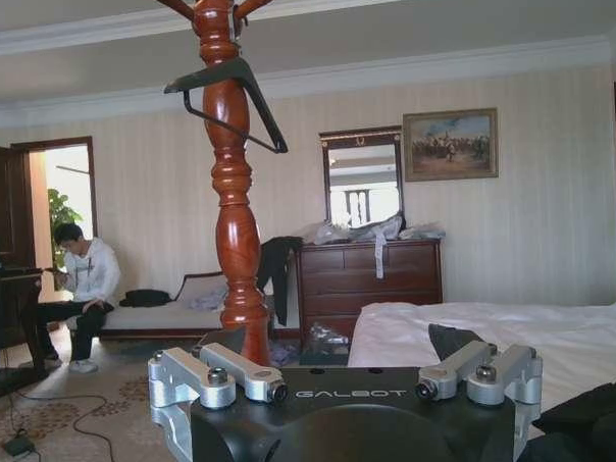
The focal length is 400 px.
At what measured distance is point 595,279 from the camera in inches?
133.64

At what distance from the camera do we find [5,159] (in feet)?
13.78

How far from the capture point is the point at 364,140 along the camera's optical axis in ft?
12.09

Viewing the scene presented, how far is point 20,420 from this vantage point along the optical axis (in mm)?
2274

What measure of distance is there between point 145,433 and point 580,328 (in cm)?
201.0

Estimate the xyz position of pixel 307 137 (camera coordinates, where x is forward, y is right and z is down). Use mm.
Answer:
(3829, -3, -886)

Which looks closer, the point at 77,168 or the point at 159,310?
the point at 159,310

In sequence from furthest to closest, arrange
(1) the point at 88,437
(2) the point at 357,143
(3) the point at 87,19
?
1. (2) the point at 357,143
2. (3) the point at 87,19
3. (1) the point at 88,437

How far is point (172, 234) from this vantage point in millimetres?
4048

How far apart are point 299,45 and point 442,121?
141.7 cm

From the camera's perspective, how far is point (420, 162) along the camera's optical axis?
11.936 ft

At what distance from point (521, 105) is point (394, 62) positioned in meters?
1.19

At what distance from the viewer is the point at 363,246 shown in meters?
3.25

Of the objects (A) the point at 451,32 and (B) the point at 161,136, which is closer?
(A) the point at 451,32

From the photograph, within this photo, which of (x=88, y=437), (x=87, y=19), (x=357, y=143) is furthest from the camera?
(x=357, y=143)

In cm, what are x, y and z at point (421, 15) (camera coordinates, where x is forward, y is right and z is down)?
(294.5, 83.3, -157.6)

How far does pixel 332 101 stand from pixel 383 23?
89.8 cm

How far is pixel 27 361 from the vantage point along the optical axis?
10.695 feet

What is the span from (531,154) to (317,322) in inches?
93.73

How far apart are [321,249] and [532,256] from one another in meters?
1.88

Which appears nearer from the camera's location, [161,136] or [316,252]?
[316,252]

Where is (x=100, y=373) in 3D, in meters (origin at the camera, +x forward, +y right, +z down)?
(3.047, -1.579, 1.087)

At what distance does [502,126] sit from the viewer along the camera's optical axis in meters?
3.54
